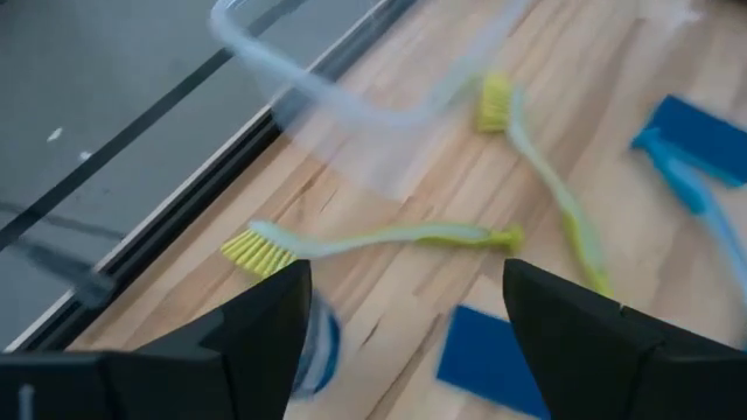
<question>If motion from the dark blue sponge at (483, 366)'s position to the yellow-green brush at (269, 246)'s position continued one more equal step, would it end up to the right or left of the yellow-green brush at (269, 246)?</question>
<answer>Left</answer>
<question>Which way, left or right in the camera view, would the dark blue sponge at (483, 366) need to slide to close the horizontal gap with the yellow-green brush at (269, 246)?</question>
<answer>Left</answer>
